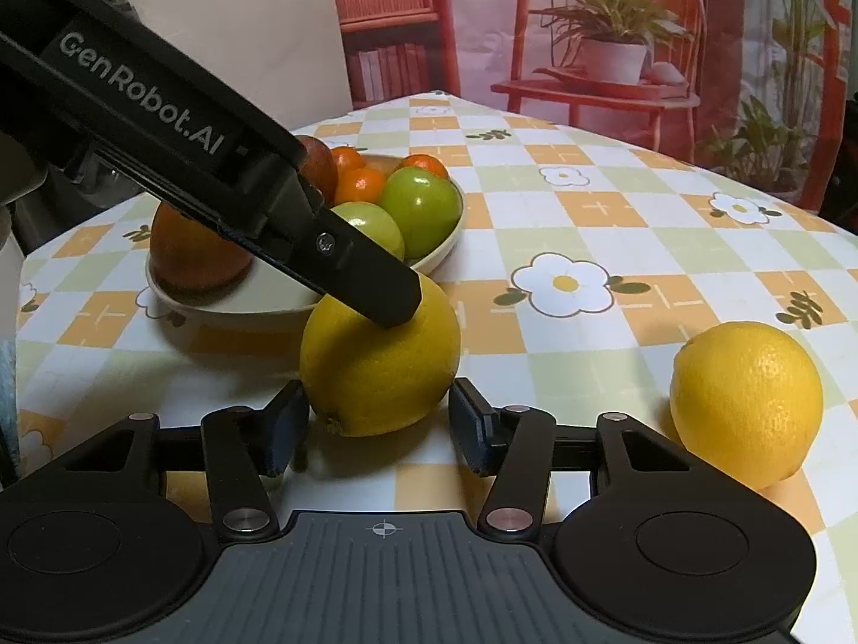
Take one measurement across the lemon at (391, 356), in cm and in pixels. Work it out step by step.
Actual span: about 5.0 cm
Edges: (300, 377), (460, 341)
Apparent span = sqrt((460 - 300)^2 + (377 - 341)^2) = 164 px
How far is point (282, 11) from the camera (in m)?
0.998
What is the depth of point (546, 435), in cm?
8.3
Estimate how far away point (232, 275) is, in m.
0.250
